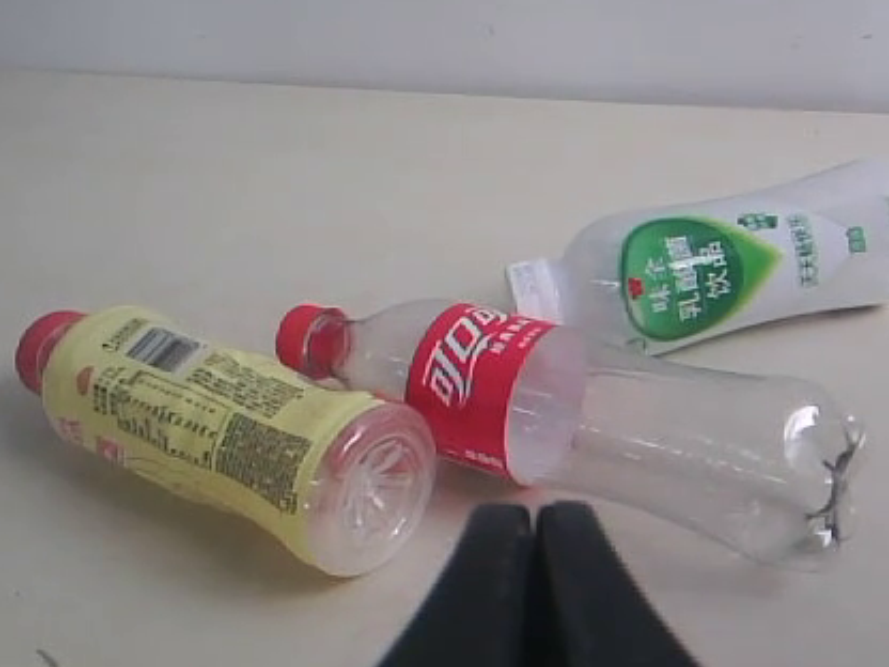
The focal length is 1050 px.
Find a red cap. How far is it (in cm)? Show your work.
Location: (43, 334)
Edge pixels: (21, 379), (61, 311)
Size in pixels = √((61 − 21)² + (379 − 311)²) = 79 px
Real size ≈ 3.4 cm
Distance = focal length × real size ÷ size in pixels = 1050 × 3.4 ÷ 79 = 45.2 cm
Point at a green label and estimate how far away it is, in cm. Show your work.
Location: (689, 270)
Edge pixels: (620, 280), (766, 280)
Size in pixels = 766 − 620 = 146 px
Real size ≈ 6.2 cm
Distance = focal length × real size ÷ size in pixels = 1050 × 6.2 ÷ 146 = 44.6 cm
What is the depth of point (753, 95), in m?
0.686
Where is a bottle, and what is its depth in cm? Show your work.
Location: (328, 469)
Edge pixels: (195, 498), (248, 354)
Size in pixels = √((248 − 195)² + (498 − 354)²) = 153 px
Real size ≈ 5.7 cm
Distance = focal length × real size ÷ size in pixels = 1050 × 5.7 ÷ 153 = 39.1 cm
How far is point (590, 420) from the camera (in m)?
0.407
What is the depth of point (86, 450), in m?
0.471
